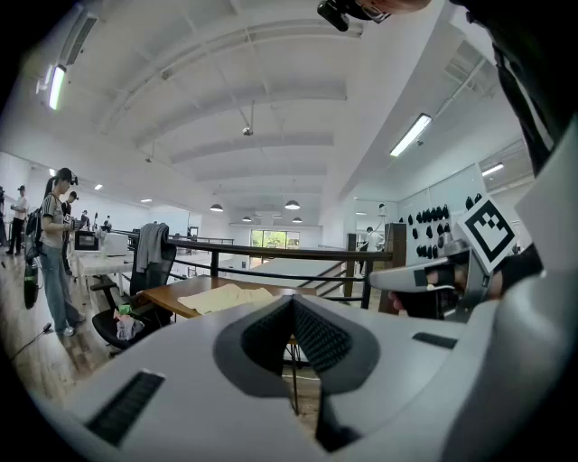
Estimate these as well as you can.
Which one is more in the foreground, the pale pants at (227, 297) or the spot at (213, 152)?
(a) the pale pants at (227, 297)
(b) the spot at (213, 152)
a
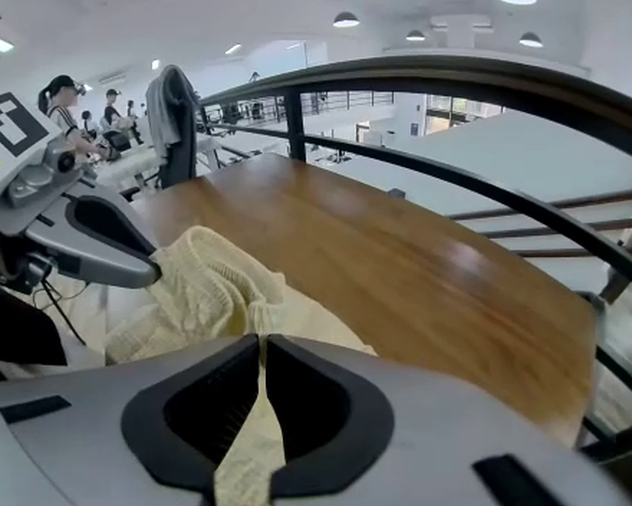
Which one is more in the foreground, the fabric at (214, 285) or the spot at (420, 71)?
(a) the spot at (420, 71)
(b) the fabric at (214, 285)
b
